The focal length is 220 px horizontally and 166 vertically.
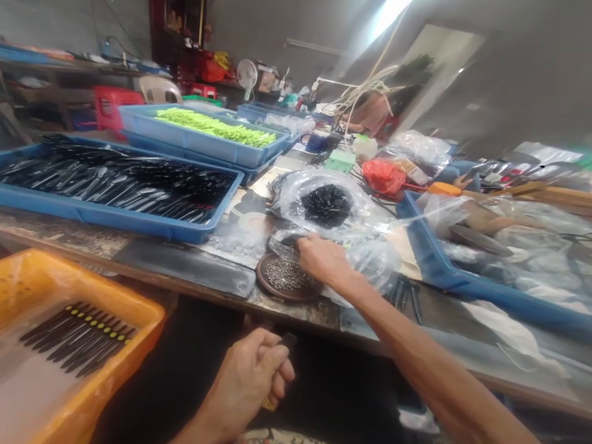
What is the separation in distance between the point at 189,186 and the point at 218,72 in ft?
14.55

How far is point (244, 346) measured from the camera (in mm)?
229

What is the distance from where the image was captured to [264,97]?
379.2cm

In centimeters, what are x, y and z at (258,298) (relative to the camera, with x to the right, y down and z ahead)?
(-5.8, 15.3, 33.6)

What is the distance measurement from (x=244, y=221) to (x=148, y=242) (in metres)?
0.20

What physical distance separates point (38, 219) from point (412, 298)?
2.235 ft

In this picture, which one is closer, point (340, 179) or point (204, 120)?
point (340, 179)

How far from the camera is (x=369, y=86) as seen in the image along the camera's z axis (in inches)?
29.25

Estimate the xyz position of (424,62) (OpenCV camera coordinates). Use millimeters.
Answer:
(2480, -4210, 4718)

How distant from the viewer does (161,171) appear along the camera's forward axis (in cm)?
41.9

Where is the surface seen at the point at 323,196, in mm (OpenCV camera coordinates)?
(63, -87, 565)

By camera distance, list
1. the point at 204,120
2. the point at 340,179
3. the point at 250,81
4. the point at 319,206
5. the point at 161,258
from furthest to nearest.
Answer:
the point at 250,81 → the point at 204,120 → the point at 319,206 → the point at 340,179 → the point at 161,258

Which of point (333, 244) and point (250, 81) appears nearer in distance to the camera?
point (333, 244)

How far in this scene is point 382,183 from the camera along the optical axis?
995mm

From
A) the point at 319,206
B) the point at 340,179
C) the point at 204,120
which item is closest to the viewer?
the point at 340,179

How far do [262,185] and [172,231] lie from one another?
1.226 ft

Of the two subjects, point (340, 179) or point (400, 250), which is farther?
point (400, 250)

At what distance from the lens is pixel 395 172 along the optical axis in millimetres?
1009

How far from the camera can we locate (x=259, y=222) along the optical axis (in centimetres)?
49.8

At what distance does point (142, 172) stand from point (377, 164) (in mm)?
905

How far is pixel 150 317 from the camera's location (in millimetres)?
382

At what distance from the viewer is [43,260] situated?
15.27 inches

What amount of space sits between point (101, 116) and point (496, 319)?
2929 mm
